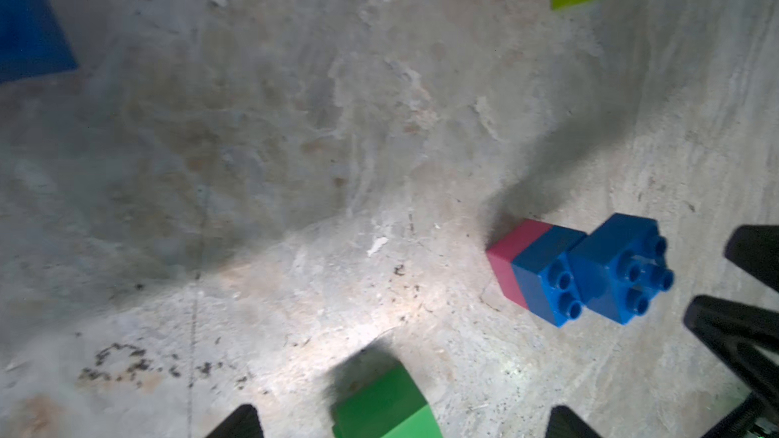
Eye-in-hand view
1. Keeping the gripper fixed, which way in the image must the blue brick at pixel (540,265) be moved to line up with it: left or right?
left
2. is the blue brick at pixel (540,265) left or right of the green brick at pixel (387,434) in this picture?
right
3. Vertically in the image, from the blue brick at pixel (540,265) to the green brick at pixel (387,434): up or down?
down
